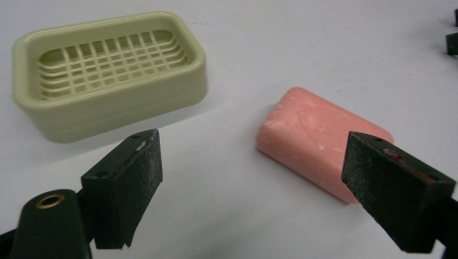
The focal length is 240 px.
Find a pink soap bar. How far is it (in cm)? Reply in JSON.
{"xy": [313, 132], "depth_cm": 14.3}
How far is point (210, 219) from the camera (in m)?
0.136
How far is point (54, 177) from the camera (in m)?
0.142
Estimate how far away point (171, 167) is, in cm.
15.3
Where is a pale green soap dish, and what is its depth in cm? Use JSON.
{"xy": [108, 108], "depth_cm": 15.2}
